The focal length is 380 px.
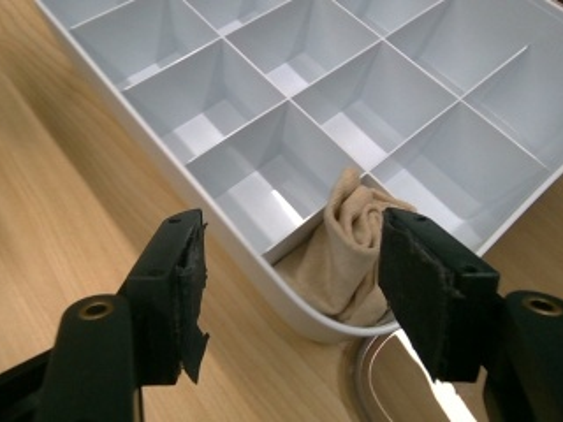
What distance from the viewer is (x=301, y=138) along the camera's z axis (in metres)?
0.230

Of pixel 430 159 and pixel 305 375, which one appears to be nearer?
pixel 305 375

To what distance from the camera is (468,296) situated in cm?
7.0

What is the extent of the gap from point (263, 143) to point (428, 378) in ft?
0.536

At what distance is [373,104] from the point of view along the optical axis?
0.921 feet

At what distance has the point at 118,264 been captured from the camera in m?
0.226

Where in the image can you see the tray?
[431, 97]

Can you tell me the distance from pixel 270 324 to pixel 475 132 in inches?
6.48

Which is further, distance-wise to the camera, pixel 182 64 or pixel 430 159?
pixel 430 159

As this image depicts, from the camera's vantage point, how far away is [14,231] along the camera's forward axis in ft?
0.751

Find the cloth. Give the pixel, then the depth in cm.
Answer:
[349,252], 16.5 cm

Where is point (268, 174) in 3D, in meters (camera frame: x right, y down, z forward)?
(-0.009, -0.024, 0.257)

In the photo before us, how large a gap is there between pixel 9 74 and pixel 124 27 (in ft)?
0.351

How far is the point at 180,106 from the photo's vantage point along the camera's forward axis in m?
0.251

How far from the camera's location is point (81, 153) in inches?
10.03

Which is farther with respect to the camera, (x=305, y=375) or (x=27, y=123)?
(x=27, y=123)

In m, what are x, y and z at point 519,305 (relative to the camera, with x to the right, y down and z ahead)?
(0.040, 0.016, 0.066)

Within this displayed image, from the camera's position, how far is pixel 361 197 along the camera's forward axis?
7.10 inches

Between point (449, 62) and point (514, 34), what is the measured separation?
0.152 ft
